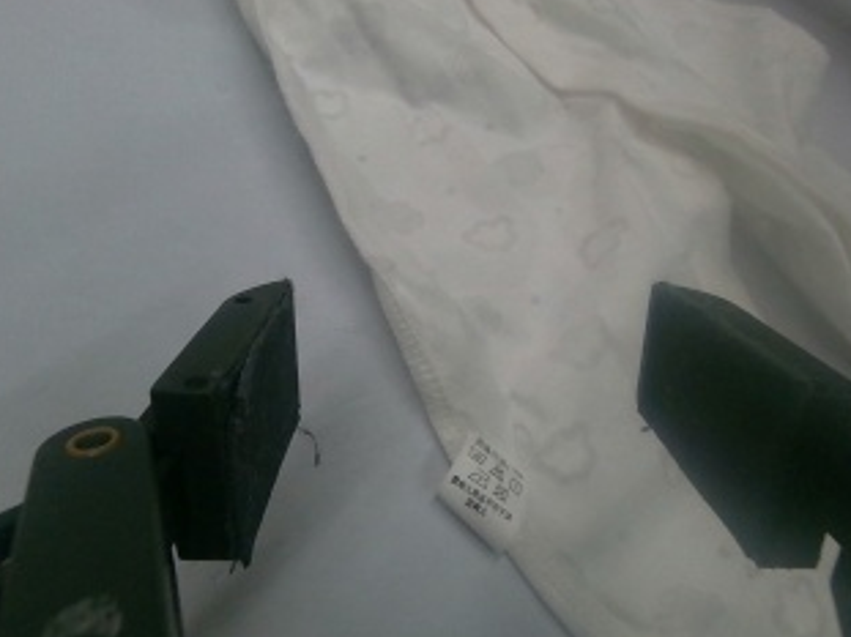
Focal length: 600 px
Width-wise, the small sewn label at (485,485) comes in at 2.0 cm.
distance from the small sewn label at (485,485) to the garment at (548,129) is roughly 13.3 cm
